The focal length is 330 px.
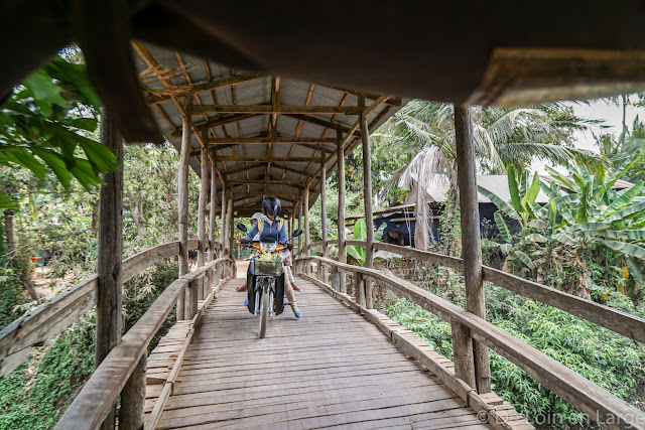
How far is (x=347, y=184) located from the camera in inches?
879

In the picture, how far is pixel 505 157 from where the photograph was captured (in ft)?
31.4

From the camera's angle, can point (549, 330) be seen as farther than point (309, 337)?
Yes

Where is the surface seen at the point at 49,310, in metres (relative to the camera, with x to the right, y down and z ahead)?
(-1.00, 0.35, 1.22)

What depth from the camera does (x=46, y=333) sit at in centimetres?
120

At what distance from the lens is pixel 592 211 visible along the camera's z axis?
647cm

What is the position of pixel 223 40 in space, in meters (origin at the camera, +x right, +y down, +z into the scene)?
(-0.14, -0.24, 0.46)

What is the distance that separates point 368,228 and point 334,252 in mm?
7069

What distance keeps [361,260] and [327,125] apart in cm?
473

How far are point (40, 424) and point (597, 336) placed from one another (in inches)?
387

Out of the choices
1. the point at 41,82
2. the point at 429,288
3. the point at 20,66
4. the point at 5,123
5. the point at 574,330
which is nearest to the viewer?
the point at 20,66

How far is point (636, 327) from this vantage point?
1.33 m

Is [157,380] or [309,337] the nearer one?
[157,380]

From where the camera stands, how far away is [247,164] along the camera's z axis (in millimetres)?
9797

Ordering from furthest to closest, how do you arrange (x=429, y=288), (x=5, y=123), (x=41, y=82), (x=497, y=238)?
(x=497, y=238)
(x=429, y=288)
(x=5, y=123)
(x=41, y=82)

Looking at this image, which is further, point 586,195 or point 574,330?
point 586,195

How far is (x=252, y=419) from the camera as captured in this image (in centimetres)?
206

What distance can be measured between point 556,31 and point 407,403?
2373mm

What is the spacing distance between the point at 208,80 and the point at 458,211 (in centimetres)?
657

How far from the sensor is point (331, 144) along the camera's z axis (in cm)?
805

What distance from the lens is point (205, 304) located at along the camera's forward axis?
14.8 feet

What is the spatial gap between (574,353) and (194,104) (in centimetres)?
722

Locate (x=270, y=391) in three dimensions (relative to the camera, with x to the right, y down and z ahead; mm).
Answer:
(-374, 1272, 2400)
